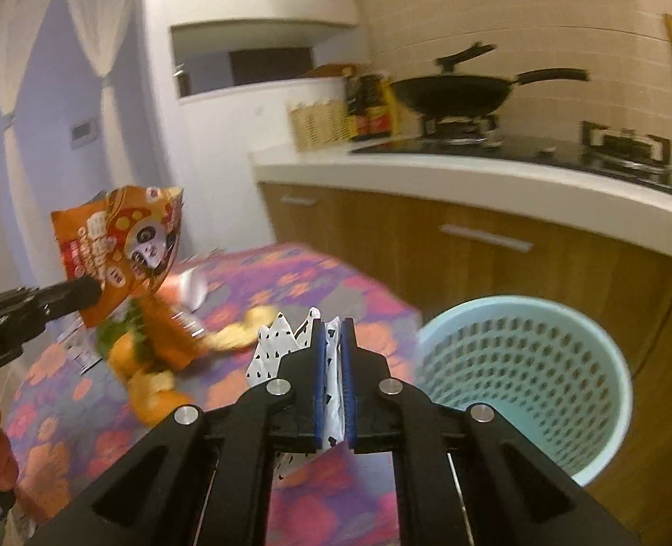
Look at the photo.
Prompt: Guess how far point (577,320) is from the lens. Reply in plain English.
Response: Roughly 271 millimeters from the viewpoint.

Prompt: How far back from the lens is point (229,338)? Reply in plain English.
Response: 274 millimeters, roughly.

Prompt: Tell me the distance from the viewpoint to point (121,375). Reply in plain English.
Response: It's about 229 millimeters away.

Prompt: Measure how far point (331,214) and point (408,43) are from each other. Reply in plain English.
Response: approx 762 millimeters

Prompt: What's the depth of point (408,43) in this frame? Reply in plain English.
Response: Depth: 803 millimeters.

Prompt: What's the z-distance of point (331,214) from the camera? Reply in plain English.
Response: 646 millimeters.

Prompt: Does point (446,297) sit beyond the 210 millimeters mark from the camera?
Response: Yes

